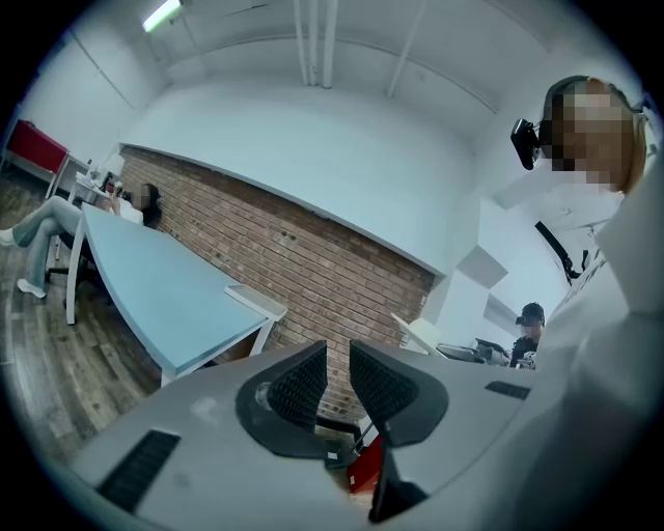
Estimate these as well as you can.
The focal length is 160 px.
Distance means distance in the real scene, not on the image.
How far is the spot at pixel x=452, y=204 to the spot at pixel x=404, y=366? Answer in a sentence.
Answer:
The Euclidean distance from the spot at pixel x=452, y=204 to the spot at pixel x=404, y=366 measures 139.4cm.
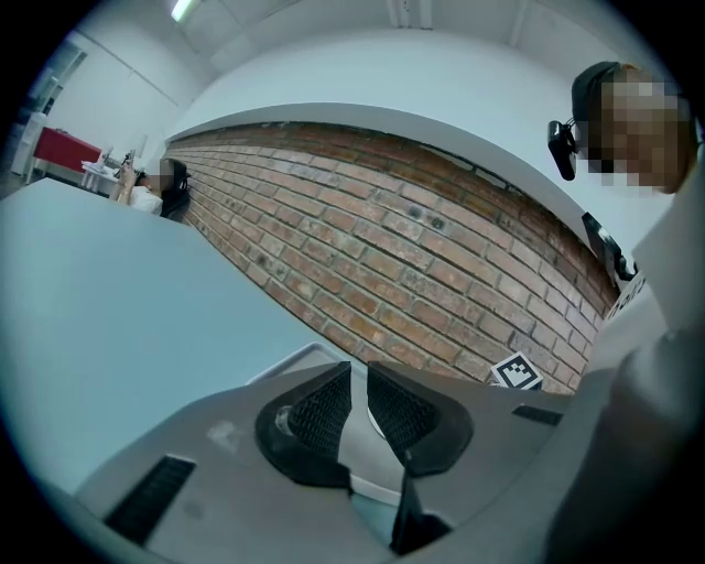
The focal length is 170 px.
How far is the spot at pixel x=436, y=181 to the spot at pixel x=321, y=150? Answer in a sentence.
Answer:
The Euclidean distance from the spot at pixel x=436, y=181 to the spot at pixel x=321, y=150 measures 44.3cm.
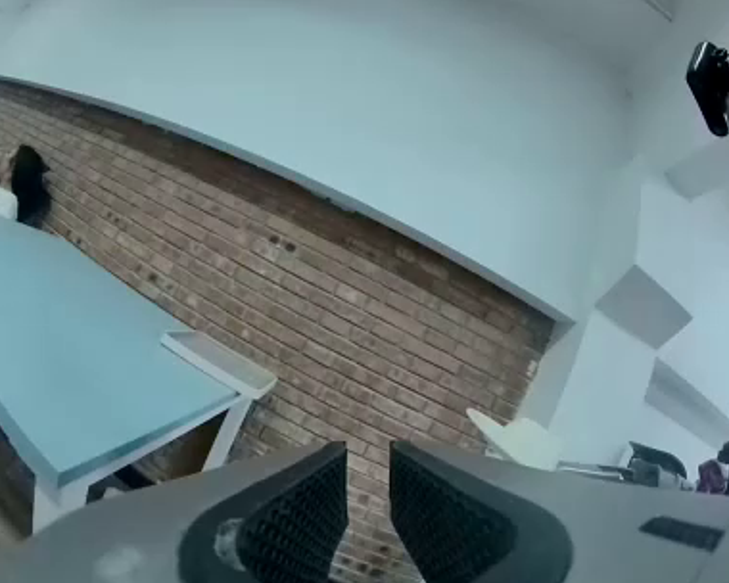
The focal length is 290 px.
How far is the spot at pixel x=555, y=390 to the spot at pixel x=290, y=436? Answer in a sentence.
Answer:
The Euclidean distance from the spot at pixel x=555, y=390 to the spot at pixel x=290, y=436 measures 95.3cm.
